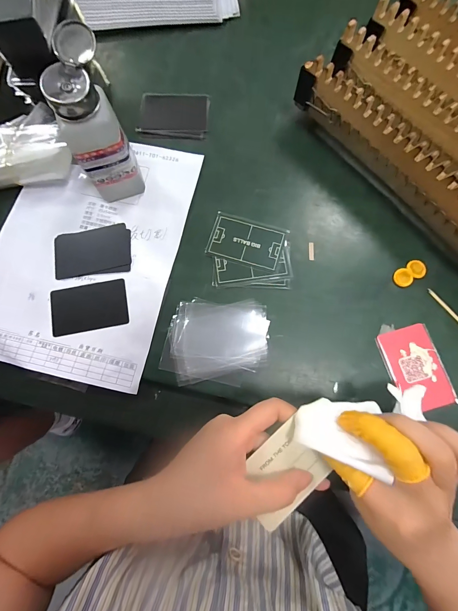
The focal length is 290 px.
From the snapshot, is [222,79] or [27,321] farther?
[222,79]

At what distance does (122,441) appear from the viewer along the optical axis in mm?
1031

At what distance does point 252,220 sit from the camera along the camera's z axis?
0.344 m

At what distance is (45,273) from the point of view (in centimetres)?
32.8

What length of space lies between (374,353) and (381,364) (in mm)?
13

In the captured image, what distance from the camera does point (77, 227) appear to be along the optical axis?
34.3cm

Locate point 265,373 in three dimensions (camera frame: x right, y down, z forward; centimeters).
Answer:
(3.8, 7.2, 30.4)

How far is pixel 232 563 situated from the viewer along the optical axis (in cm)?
26.1

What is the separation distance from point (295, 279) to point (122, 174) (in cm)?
22.4

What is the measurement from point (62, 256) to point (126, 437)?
898 millimetres

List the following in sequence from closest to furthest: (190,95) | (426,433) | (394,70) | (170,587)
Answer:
(426,433), (170,587), (394,70), (190,95)

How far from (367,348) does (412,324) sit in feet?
0.191

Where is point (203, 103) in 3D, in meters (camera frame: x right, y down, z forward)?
(-0.034, -0.269, 0.381)

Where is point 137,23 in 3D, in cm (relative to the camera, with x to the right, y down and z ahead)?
(-12.0, -37.0, 37.5)

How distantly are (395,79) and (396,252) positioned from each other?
18.1 centimetres

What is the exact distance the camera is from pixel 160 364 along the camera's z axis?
307 millimetres

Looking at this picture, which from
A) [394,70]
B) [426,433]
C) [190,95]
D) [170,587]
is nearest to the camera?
[426,433]

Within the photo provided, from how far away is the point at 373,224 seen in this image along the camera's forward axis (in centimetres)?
33.7

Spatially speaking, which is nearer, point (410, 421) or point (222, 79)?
point (410, 421)

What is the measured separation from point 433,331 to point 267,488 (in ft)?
0.802

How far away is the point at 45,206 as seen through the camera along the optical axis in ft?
1.147

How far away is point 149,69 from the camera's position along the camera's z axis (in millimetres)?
390

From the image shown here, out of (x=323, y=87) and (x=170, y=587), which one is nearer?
(x=170, y=587)
